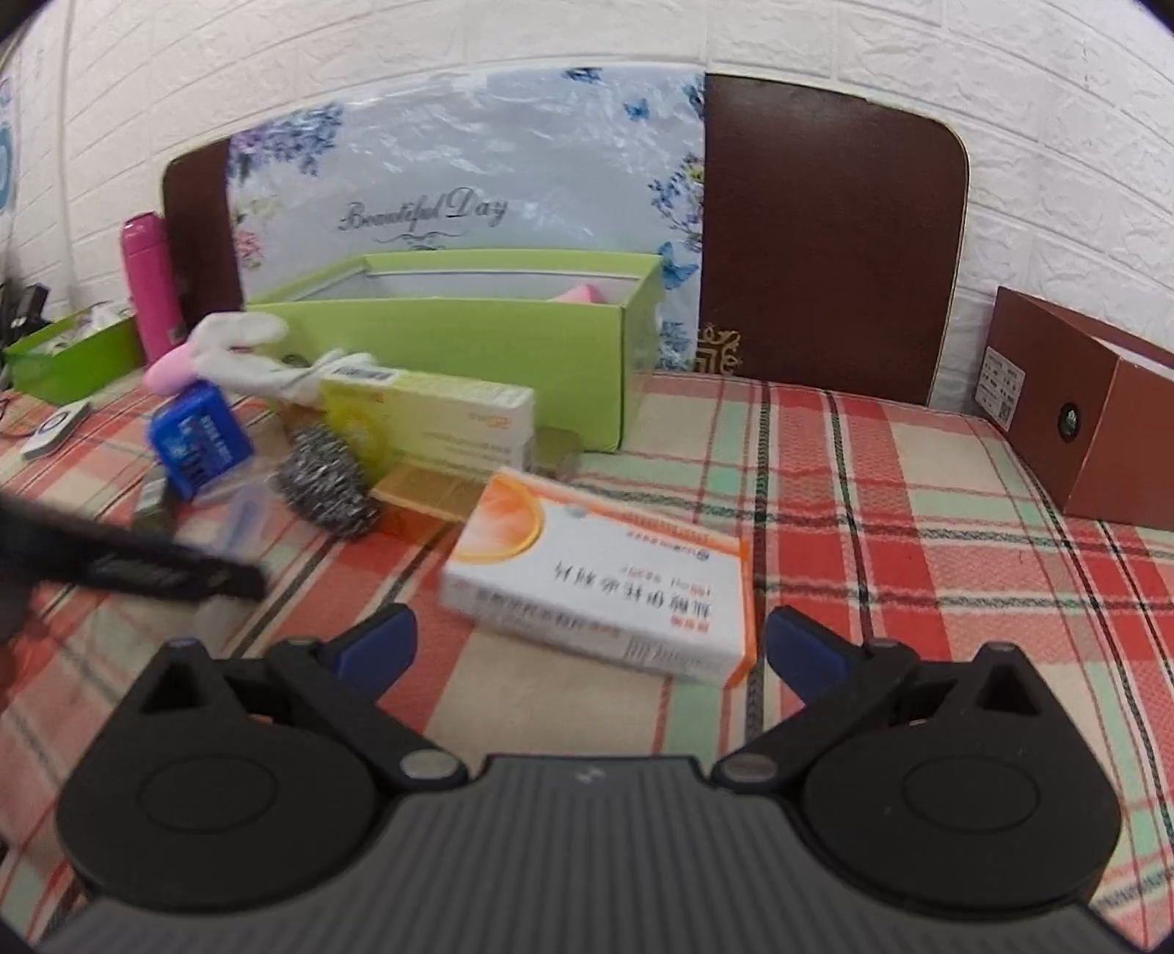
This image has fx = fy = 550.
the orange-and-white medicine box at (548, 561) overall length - 112 millimeters
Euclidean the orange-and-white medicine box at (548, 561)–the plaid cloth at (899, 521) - 195 millimeters
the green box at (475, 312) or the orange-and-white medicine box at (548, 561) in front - The orange-and-white medicine box
